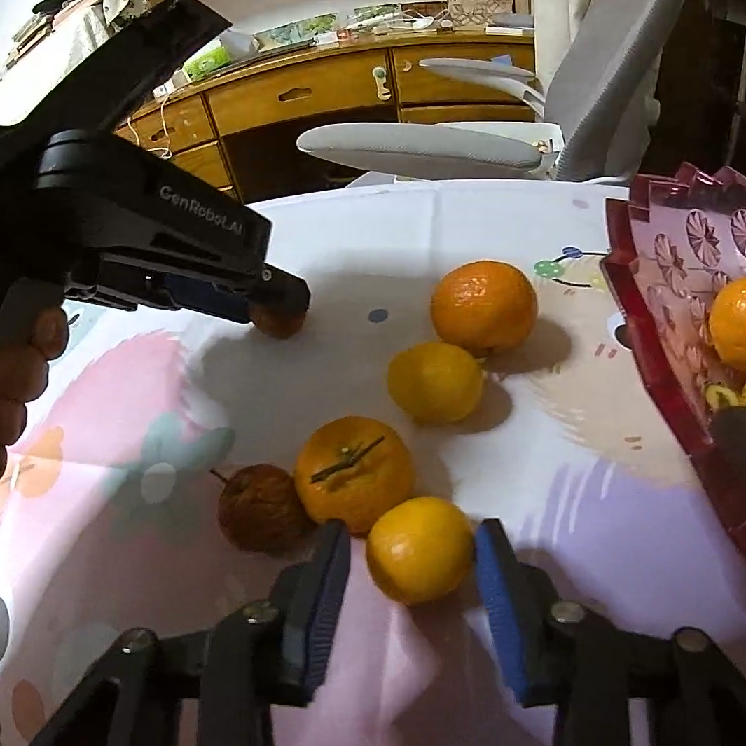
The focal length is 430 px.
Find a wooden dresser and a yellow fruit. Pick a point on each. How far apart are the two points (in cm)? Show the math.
Wooden dresser: pixel (233, 127), depth ~ 86.2 cm
Yellow fruit: pixel (419, 548), depth ~ 11.3 cm
Offset in the image plane ~ 93.0 cm
Depth offset = 86.2 - 11.3 = 74.9 cm
Straight-line distance = sqrt(offset in the image plane**2 + depth offset**2) = sqrt(93.0**2 + 74.9**2) = 119.4 cm
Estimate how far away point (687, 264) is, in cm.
15.7
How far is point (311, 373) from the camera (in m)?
0.196
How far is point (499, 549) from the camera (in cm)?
10.3
